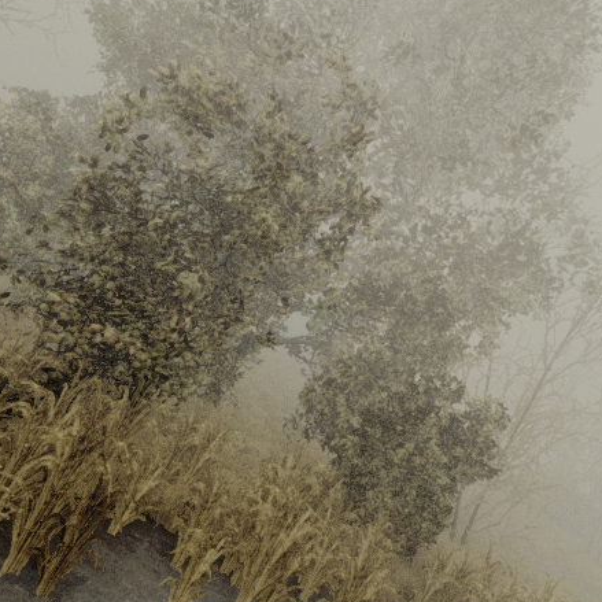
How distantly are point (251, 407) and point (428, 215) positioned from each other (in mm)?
8852

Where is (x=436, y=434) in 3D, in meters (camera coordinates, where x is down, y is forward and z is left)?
(2.81, 9.26, -2.91)

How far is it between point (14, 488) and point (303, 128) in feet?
29.2

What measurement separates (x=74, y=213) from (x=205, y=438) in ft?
13.9

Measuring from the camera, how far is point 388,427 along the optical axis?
8869mm

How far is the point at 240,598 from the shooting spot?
620cm

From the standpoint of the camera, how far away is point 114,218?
6.86 metres

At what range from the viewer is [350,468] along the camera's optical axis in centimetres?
934

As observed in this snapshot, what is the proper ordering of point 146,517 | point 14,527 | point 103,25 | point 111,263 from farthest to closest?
point 103,25 → point 146,517 → point 111,263 → point 14,527

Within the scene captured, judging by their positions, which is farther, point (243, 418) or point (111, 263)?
point (243, 418)

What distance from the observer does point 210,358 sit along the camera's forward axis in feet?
35.5

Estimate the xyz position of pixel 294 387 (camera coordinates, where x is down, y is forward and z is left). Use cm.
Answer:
(548, 2827, 34)

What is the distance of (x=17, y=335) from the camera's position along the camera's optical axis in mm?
10737

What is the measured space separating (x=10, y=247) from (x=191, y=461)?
7.06m

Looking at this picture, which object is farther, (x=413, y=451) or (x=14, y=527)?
(x=413, y=451)

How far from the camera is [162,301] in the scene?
23.5 ft

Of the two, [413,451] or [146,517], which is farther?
[413,451]

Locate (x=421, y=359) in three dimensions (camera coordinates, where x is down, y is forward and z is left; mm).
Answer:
(1477, 10975, -3077)

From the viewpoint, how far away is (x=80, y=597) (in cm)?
521

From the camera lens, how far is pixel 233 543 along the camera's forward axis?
672 cm

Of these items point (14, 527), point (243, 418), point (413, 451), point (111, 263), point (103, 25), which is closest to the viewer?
point (14, 527)

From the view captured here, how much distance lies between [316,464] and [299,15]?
11.4 metres

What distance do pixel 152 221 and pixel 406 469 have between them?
696cm
